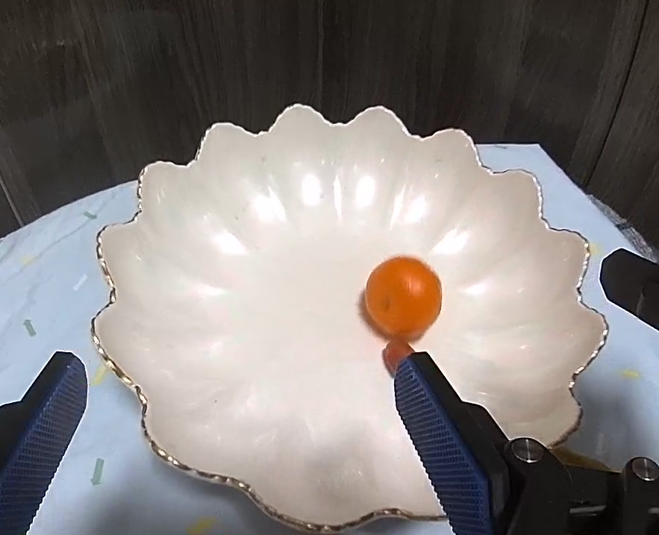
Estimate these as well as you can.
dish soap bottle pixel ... not in view
pixel of the light blue cloth ... <7, 310>
more distant: pixel <322, 509> or pixel <529, 160> ... pixel <529, 160>
direct distance pixel <280, 288>–pixel <22, 174> ... 25.6 centimeters
the white scalloped bowl at <246, 250> z distance from camera ... 30.5 centimeters
